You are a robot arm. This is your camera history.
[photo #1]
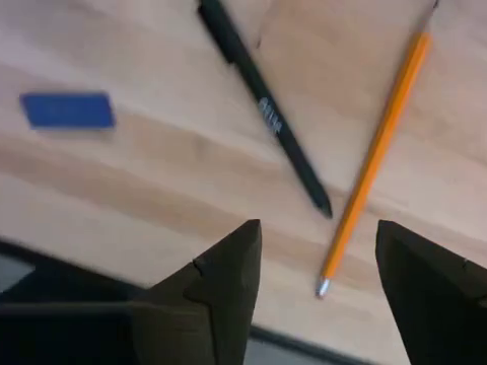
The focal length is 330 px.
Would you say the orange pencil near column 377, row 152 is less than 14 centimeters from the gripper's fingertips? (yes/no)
yes

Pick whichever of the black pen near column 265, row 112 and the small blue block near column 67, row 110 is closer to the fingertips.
Of the black pen near column 265, row 112 and the small blue block near column 67, row 110, the one with less distance to the fingertips is the black pen.

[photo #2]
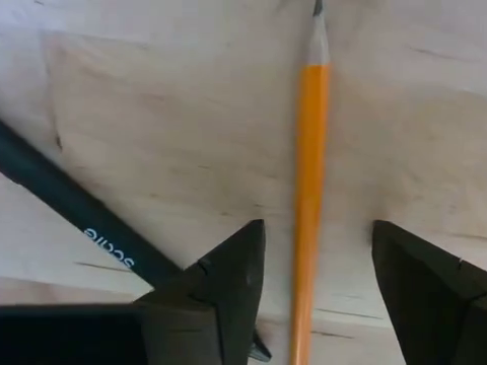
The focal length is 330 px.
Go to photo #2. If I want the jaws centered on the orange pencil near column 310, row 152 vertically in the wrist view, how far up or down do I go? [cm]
In tool coordinates, the vertical delta from the gripper's pointing axis to the orange pencil near column 310, row 152 is 3.0 centimeters up.

